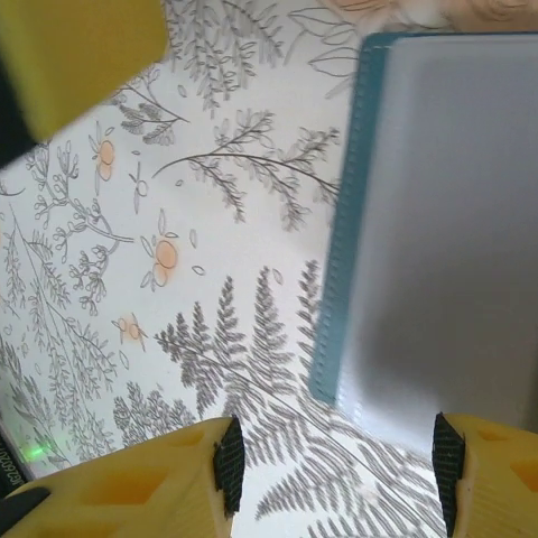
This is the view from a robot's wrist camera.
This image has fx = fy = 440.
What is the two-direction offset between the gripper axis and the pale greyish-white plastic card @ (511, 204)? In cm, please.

right: 3.6 cm / up: 4.5 cm

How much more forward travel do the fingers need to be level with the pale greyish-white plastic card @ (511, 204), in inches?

~0.7 in

